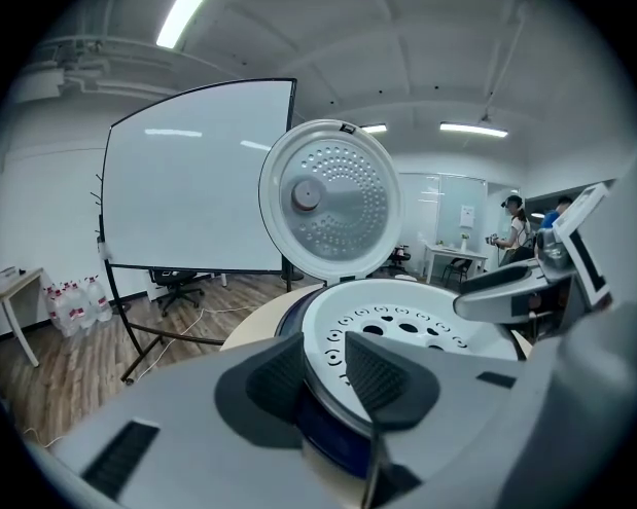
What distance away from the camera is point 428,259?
298.8 cm

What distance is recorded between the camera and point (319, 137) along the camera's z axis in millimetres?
209

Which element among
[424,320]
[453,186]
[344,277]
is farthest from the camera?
[453,186]

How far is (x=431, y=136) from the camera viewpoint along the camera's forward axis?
262.9cm

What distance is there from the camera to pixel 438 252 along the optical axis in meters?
2.212

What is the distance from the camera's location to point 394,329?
157 millimetres

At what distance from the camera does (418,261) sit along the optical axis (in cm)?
330.4

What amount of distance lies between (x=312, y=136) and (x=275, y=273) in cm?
55.8

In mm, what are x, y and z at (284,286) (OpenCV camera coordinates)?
(-545, 512, 2425)

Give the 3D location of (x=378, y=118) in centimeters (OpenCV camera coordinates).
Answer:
(136.6, -317.0, 279.5)

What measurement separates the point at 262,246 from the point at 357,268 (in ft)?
1.570

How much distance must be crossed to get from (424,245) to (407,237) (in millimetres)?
454

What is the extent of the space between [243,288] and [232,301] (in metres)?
0.400

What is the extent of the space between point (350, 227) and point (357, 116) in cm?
415.7

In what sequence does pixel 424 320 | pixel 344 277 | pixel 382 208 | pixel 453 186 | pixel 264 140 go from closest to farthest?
1. pixel 424 320
2. pixel 344 277
3. pixel 382 208
4. pixel 264 140
5. pixel 453 186

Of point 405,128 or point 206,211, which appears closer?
point 206,211

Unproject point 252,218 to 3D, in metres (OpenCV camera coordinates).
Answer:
(-0.267, -0.147, 0.595)

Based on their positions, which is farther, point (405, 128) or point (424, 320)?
point (405, 128)

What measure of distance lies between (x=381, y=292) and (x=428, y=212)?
12.755 feet

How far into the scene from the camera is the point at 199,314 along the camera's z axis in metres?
1.495

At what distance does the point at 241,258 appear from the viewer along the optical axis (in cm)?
62.5

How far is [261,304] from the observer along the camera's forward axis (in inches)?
72.84

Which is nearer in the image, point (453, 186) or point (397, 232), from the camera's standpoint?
point (397, 232)
